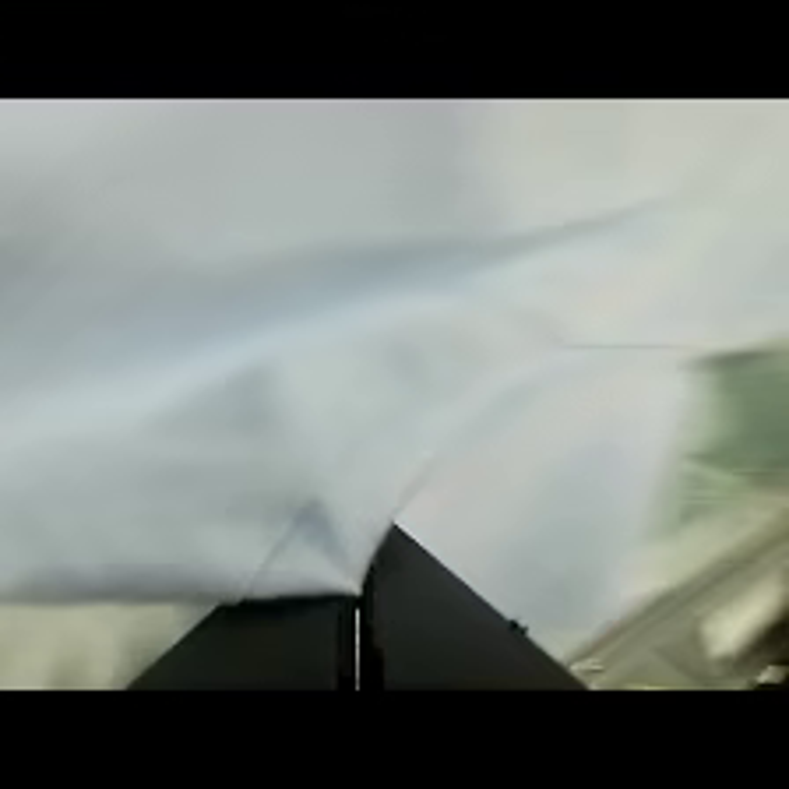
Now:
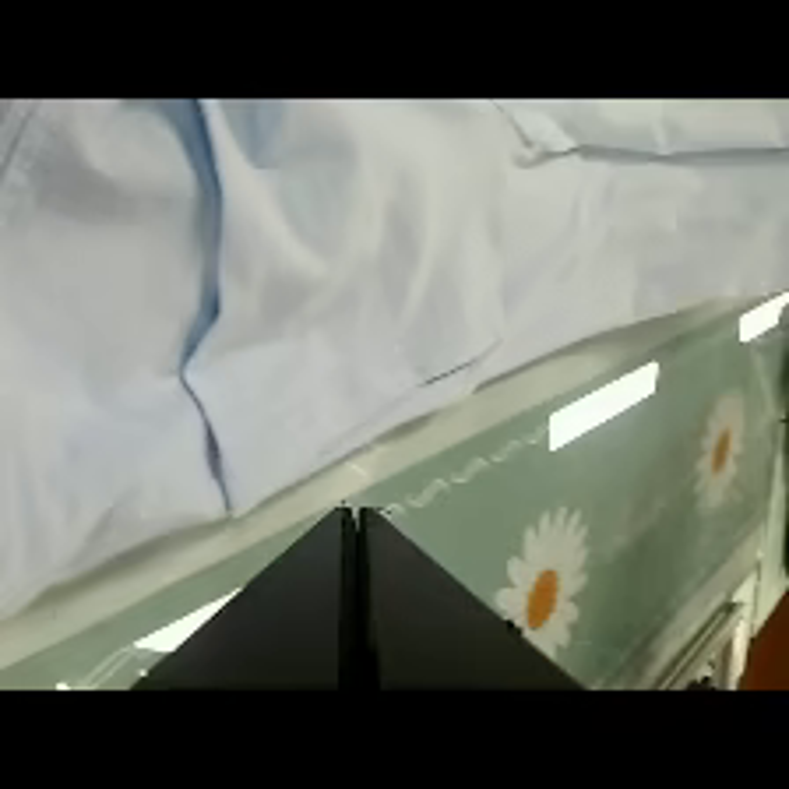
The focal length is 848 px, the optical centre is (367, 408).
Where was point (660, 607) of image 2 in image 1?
out of view
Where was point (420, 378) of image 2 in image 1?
out of view
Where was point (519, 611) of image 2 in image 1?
out of view
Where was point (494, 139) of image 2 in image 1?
out of view
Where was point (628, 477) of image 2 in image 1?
out of view
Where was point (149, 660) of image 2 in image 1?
out of view
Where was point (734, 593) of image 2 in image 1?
out of view
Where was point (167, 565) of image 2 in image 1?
out of view
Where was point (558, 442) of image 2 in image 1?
out of view
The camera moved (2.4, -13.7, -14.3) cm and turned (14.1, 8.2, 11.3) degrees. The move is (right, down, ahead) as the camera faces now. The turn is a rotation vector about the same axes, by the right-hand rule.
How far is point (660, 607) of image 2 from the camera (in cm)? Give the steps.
In image 1: out of view, so can't triangulate
Estimated depth: about 69.1 cm
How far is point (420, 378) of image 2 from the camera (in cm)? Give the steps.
In image 1: out of view, so can't triangulate
Estimated depth: about 38.1 cm
